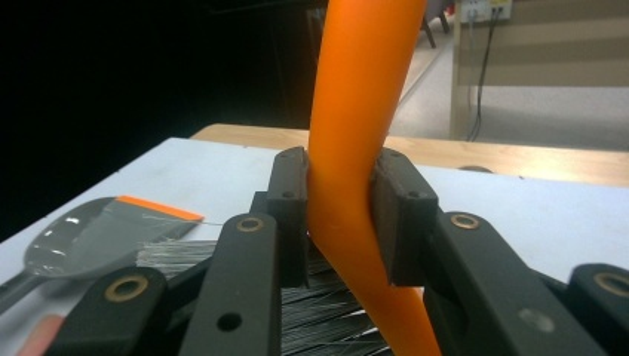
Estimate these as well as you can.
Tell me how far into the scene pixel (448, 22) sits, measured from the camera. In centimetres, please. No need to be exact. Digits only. 341
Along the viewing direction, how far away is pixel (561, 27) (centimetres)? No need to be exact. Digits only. 112
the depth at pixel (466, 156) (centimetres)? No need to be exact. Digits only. 43
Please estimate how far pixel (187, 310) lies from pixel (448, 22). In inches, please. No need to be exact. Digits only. 158
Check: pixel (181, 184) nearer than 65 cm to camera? yes
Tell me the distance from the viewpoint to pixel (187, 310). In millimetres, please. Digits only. 65
